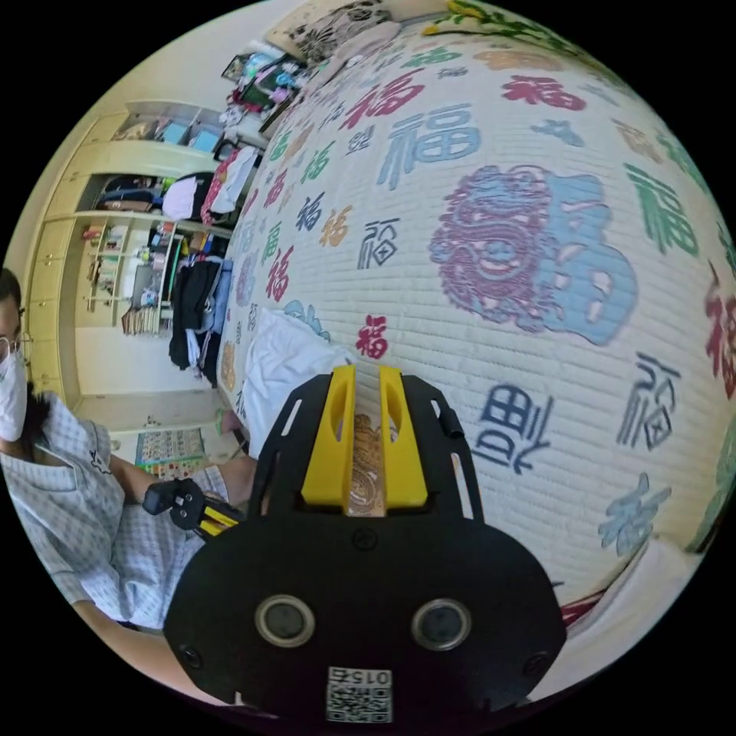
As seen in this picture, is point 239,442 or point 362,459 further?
point 239,442

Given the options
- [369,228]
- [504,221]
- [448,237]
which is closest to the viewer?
[504,221]

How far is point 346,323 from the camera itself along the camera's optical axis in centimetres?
19.8

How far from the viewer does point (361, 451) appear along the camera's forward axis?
0.19 metres

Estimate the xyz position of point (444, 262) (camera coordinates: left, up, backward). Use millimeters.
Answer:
(-53, 79, -133)

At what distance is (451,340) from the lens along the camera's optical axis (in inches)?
5.30

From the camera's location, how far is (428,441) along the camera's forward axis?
75mm

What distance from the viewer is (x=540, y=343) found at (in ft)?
0.33

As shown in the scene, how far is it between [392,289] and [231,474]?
1.606 ft

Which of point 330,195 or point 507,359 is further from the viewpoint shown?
point 330,195

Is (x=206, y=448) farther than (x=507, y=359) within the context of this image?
Yes

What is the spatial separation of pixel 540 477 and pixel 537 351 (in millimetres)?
77

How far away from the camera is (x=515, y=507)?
0.349 feet

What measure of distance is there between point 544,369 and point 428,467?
0.308 feet

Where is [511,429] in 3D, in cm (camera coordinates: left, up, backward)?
(-8.7, -3.3, -11.1)

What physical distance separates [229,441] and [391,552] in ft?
6.03

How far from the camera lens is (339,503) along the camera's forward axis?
2.29 inches

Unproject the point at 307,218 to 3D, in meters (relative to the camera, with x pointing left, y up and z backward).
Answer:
(0.085, 0.216, -0.244)

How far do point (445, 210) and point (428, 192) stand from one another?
0.092 feet

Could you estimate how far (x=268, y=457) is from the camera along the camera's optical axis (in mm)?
70

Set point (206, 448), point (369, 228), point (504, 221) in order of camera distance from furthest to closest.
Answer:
point (206, 448)
point (369, 228)
point (504, 221)

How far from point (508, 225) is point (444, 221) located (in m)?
0.05

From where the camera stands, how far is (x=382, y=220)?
6.47 inches
